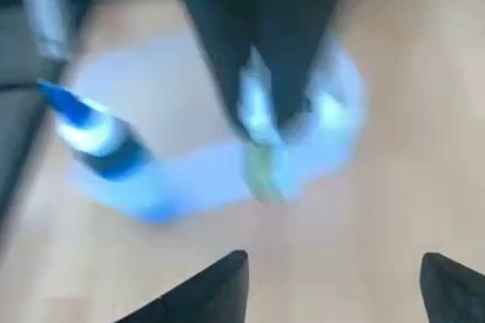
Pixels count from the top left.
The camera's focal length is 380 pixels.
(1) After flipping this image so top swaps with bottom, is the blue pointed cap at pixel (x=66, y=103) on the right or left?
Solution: Left.
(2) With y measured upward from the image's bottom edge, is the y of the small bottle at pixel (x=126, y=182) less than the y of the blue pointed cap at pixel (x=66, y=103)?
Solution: Yes.
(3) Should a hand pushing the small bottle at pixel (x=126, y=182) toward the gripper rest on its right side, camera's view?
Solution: No.
